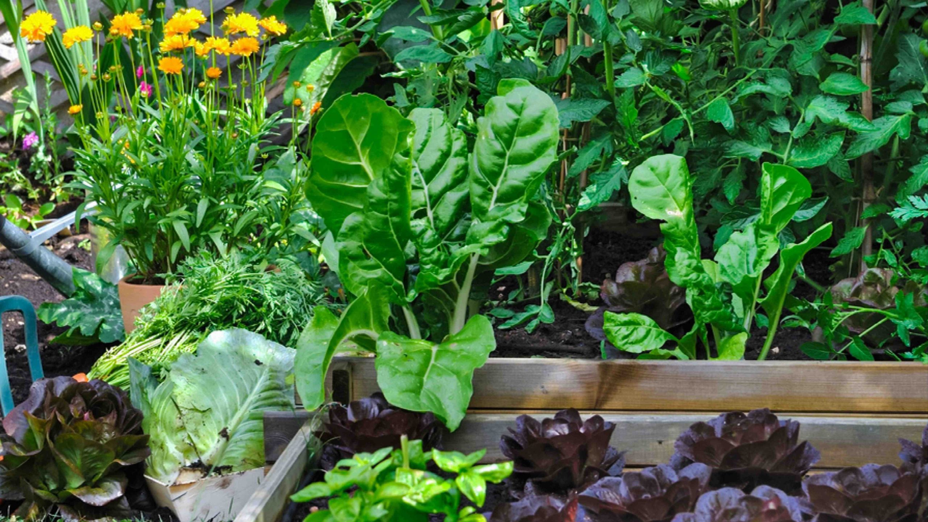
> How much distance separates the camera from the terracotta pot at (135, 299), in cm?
238.2
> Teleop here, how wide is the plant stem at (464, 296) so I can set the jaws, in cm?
1.7
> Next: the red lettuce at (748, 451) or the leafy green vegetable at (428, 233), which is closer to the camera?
red lettuce
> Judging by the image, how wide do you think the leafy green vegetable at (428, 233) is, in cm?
30.9
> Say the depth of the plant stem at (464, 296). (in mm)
1791
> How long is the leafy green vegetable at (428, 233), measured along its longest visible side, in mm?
464
